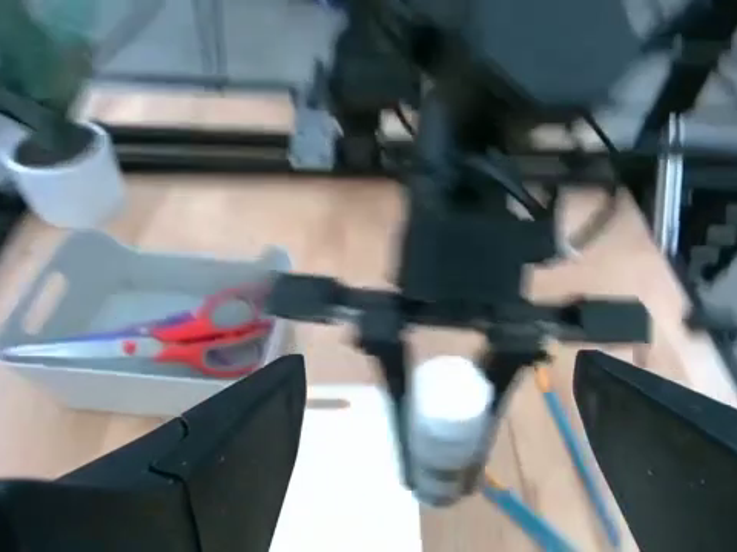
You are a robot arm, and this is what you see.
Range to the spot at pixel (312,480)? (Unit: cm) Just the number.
32.8
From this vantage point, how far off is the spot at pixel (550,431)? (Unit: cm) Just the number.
41.4
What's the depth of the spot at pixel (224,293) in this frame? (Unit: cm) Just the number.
44.6
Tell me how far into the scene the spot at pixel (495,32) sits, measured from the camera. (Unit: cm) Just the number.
16.6
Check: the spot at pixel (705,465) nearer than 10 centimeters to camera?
yes
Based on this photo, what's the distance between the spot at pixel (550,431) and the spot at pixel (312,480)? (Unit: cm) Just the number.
21.0
